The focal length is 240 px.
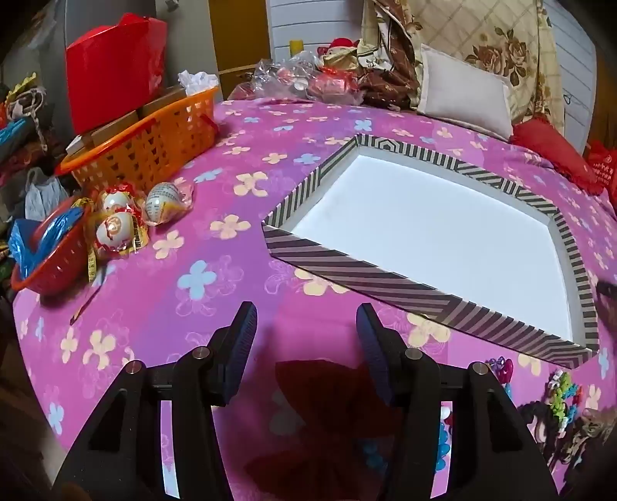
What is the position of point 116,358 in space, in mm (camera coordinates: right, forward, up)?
(-160, 139, -89)

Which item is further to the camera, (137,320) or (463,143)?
(463,143)

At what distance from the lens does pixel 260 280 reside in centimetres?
19.0

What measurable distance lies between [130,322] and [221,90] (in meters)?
1.362

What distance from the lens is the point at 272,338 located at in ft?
0.509

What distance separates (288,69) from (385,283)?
91.0 centimetres

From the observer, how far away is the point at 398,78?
0.618 meters

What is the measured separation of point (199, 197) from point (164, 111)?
161mm

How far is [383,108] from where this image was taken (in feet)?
2.314

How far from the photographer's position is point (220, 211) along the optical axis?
0.257 meters

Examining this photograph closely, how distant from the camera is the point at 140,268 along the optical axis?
20.7cm

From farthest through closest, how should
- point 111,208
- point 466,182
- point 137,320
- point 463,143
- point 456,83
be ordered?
point 456,83 > point 463,143 > point 466,182 > point 111,208 > point 137,320

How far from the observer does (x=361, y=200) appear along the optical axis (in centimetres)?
25.0

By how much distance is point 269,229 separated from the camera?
0.176 meters

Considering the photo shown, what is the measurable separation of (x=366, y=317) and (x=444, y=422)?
0.322 ft

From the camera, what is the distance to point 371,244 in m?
0.206

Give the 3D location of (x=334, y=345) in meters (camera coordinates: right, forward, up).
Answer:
(0.020, 0.149, -0.062)

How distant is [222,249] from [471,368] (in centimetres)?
21.2

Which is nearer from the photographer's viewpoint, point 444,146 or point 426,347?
point 426,347

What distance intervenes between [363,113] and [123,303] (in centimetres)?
61.5

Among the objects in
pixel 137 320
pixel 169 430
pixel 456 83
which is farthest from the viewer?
pixel 456 83

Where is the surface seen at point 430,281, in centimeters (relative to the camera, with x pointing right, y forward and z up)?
(10.3, 17.5, -2.4)

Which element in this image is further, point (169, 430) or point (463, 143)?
point (463, 143)
